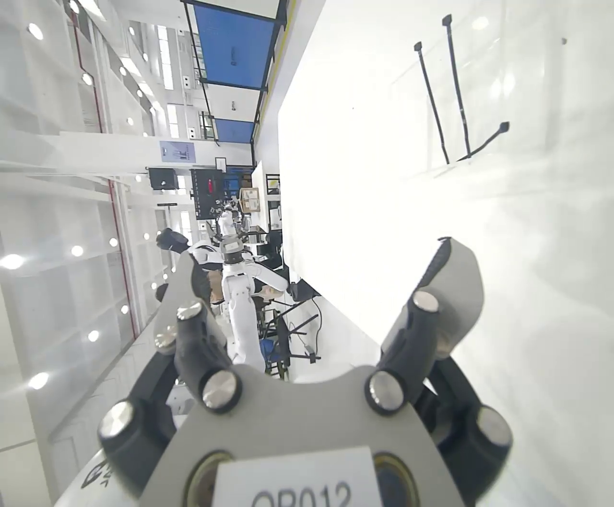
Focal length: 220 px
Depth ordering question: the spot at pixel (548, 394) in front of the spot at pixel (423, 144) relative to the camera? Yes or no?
yes

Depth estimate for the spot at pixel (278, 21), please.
2.198 m

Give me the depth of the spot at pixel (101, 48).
3.260 m

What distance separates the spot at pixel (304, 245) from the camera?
0.673 m

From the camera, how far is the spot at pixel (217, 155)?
4.022 m

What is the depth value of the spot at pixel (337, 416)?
0.054 m

